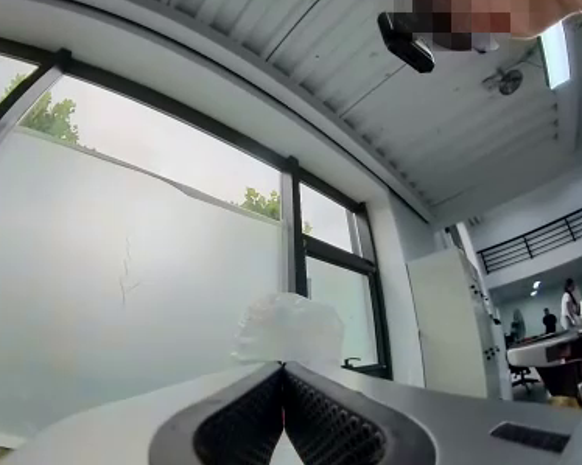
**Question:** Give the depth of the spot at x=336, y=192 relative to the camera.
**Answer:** approx. 2.08 m

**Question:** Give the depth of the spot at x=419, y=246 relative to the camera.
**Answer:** approx. 2.20 m

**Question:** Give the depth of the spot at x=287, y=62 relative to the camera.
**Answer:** approx. 1.38 m

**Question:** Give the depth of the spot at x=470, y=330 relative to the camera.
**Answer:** approx. 1.23 m

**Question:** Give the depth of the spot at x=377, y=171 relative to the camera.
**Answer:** approx. 2.02 m

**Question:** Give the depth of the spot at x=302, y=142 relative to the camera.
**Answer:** approx. 1.61 m

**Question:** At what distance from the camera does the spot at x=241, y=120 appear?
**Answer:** approx. 1.43 m

